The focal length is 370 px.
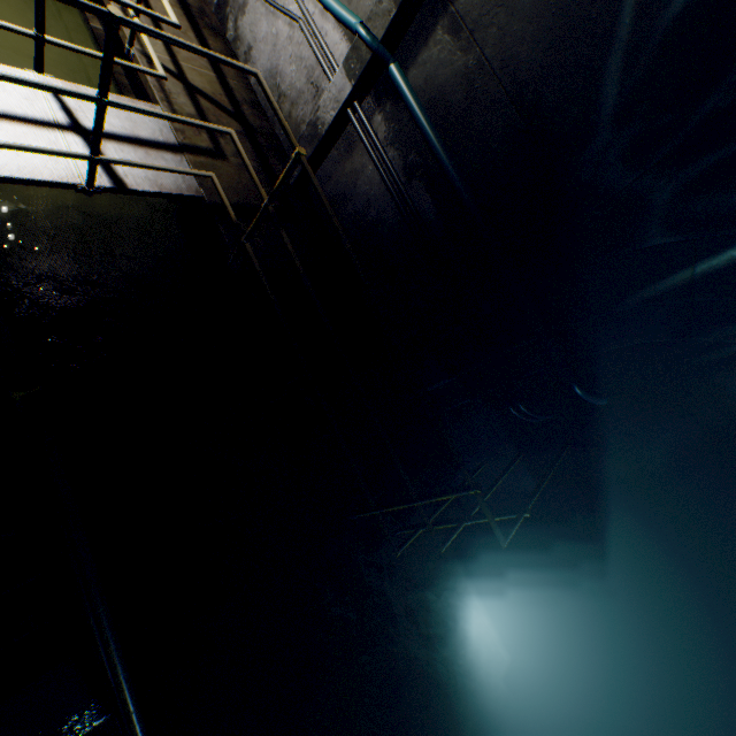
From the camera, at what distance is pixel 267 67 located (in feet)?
14.5

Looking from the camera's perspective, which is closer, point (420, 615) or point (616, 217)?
point (616, 217)

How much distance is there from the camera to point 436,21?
3.00m

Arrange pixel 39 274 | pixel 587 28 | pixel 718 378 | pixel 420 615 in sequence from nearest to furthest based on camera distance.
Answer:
1. pixel 587 28
2. pixel 718 378
3. pixel 39 274
4. pixel 420 615

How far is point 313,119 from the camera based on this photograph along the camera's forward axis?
3.89 m

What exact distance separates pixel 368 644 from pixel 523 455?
2.49 metres

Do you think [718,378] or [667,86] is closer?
[667,86]

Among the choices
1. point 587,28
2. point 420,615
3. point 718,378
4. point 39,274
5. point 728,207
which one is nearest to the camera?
point 728,207

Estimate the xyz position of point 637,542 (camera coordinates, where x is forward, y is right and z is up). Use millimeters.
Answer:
(3369, 2469, -1595)

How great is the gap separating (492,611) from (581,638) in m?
0.95

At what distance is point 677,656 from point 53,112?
7.07 metres

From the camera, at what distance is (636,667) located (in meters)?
3.65

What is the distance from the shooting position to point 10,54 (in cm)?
389

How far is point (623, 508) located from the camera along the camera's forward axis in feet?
11.1

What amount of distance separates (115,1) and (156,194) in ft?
4.31

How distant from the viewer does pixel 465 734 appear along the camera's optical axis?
12.4ft

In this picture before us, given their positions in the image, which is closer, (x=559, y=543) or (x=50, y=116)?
(x=50, y=116)

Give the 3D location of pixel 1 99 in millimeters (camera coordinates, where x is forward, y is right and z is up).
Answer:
(2666, -2654, 1945)

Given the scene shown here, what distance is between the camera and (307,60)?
4016 mm

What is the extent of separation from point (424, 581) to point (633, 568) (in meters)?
2.18

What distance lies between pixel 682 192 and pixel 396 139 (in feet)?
7.91

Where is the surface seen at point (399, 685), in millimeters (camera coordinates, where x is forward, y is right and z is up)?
(3752, 322, -3242)

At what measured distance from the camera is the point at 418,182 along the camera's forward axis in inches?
138
